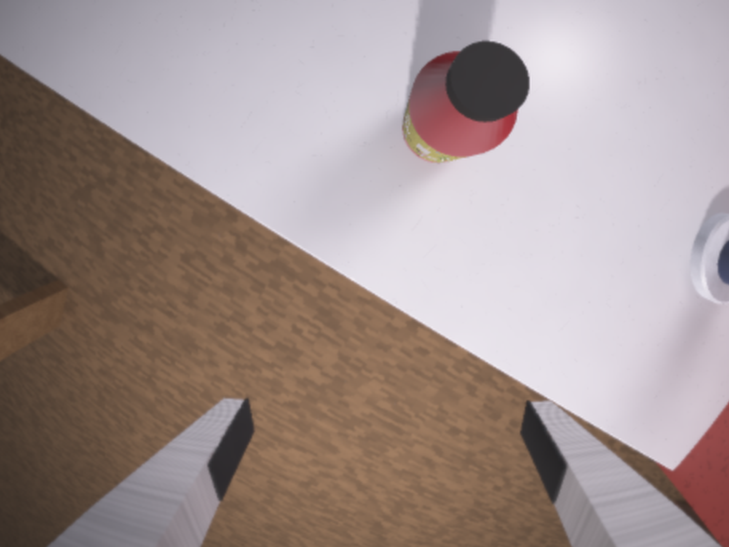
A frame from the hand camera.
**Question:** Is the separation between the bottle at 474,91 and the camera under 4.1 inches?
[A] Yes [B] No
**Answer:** B

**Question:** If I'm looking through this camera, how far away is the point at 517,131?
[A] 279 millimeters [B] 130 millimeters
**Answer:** A

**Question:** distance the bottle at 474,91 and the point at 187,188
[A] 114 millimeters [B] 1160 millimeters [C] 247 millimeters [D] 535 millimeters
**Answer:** B

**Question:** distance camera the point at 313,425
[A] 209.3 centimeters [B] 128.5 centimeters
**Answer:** B

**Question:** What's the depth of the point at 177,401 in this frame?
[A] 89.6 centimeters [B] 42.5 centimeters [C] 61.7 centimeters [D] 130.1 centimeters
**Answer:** D

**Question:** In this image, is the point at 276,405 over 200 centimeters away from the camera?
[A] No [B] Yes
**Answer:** A

